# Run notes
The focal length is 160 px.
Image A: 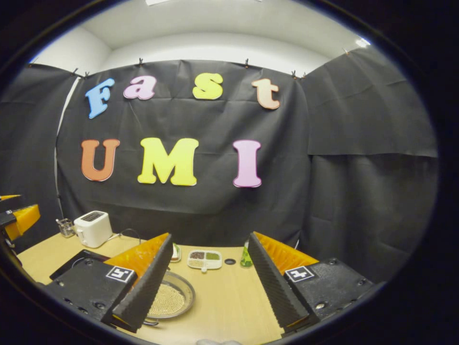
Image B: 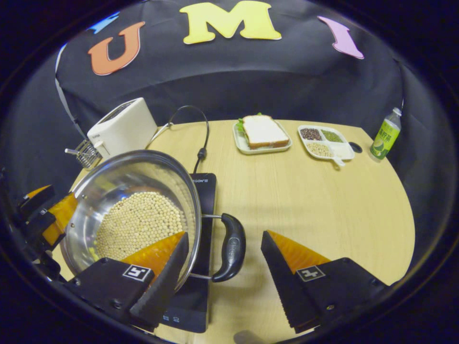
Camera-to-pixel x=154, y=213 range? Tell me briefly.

21 centimeters, roughly.

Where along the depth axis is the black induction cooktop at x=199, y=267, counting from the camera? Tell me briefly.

About 16 centimeters from the camera.

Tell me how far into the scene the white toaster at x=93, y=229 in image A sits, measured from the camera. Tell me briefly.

47 centimeters or so.

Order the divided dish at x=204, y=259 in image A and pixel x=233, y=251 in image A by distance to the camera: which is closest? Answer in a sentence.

The divided dish at x=204, y=259 in image A is nearer.

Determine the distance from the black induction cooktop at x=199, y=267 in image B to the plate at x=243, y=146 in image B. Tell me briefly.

Estimated: 32 centimeters.

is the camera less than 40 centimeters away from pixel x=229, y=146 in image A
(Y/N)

N

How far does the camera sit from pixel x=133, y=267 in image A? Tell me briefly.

Close to 7 centimeters.

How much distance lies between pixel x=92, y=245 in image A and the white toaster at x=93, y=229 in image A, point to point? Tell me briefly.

roughly 10 centimeters

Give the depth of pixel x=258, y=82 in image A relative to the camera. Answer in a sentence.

Pixel x=258, y=82 in image A sits about 87 centimeters away.

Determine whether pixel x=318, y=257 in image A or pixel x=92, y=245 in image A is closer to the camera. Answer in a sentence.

The closer one is pixel x=92, y=245 in image A.

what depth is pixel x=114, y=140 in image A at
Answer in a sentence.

The camera is 69 centimeters from pixel x=114, y=140 in image A.

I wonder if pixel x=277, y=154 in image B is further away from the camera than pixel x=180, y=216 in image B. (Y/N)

Y

